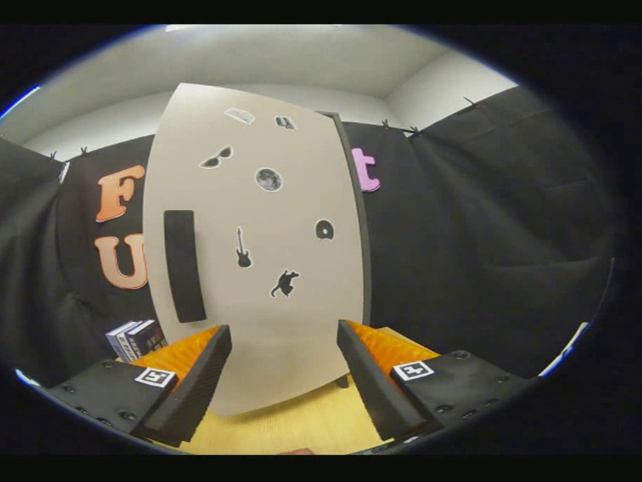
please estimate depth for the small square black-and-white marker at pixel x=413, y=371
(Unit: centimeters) Around 7.8 centimeters.
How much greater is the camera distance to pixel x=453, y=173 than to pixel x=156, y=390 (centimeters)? Around 90.4 centimeters.
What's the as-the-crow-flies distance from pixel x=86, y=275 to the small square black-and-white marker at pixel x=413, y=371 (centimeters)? Around 117.5 centimeters.
